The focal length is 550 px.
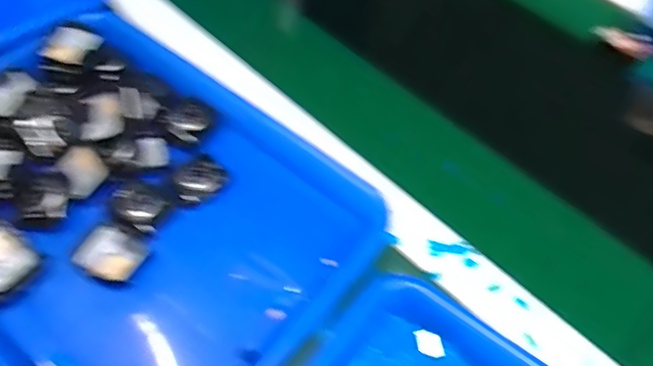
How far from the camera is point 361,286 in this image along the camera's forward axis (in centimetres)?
35.7

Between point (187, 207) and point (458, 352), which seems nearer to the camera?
point (458, 352)

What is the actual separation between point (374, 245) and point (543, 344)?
133 millimetres

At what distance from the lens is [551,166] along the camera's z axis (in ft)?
3.663

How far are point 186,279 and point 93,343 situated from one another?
6.8 cm

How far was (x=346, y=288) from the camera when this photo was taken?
0.357 meters

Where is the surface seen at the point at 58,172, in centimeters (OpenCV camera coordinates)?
(-19.7, -0.8, 40.2)

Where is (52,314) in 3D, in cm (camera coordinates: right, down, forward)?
(-17.6, 8.4, 35.1)

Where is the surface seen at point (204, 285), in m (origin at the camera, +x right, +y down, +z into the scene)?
(-0.082, 0.069, 0.369)

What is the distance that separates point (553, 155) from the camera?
43.79 inches

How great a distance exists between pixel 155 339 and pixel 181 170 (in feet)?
0.419

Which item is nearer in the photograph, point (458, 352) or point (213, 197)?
point (458, 352)

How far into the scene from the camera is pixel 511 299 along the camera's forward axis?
0.392 metres

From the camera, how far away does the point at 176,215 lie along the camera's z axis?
39.5 cm

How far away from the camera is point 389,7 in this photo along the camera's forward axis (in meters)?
1.147

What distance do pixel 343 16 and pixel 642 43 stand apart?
0.667 metres

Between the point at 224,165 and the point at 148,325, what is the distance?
5.19 inches

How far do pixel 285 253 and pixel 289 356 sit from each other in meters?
0.081

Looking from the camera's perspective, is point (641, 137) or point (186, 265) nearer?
point (186, 265)

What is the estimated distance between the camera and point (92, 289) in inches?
14.08

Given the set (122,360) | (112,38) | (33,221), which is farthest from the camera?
(112,38)

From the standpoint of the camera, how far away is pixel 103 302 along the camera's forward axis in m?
0.356

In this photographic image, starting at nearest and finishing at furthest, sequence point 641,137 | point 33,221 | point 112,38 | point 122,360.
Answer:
point 122,360, point 33,221, point 112,38, point 641,137
